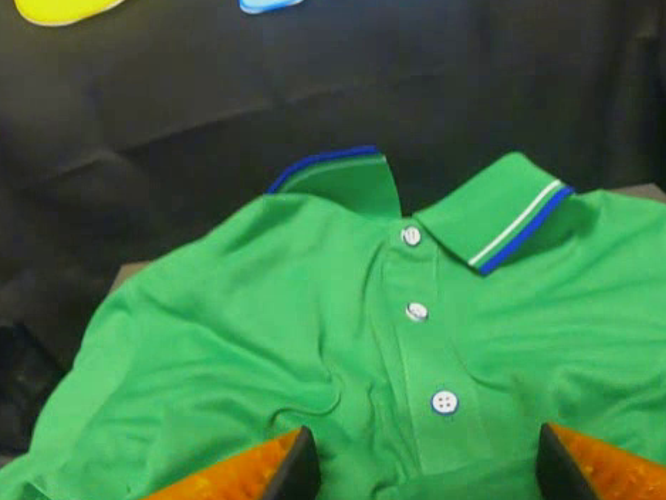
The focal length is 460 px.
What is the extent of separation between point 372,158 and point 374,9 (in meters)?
0.528

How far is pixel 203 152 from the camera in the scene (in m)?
0.740

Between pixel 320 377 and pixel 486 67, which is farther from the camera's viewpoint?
pixel 486 67

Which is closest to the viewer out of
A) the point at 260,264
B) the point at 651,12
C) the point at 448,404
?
the point at 448,404

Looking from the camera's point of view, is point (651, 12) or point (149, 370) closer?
point (149, 370)

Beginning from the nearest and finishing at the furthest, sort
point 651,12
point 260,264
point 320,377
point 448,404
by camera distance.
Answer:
point 448,404 < point 320,377 < point 260,264 < point 651,12

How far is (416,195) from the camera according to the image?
80.4 cm

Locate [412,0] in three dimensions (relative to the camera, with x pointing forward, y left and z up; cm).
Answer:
(61.1, -10.1, 43.8)

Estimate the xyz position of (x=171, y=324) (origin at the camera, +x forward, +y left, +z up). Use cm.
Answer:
(23.0, 8.5, -4.3)

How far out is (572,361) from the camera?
162mm

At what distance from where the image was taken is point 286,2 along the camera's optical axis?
0.620m

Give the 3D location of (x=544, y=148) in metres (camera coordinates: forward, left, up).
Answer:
(0.769, -0.380, 0.216)

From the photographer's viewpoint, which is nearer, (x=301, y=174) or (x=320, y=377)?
(x=320, y=377)

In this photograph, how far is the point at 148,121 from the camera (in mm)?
702

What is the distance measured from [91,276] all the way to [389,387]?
785mm

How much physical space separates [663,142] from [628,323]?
800mm

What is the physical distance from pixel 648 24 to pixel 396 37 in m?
0.480

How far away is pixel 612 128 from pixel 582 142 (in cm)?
7.5

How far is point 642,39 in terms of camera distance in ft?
2.071

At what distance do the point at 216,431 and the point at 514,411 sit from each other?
0.380 feet

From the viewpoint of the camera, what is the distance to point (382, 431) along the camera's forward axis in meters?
0.162

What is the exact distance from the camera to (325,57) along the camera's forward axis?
66.9 centimetres

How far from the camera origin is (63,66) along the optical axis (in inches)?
24.72
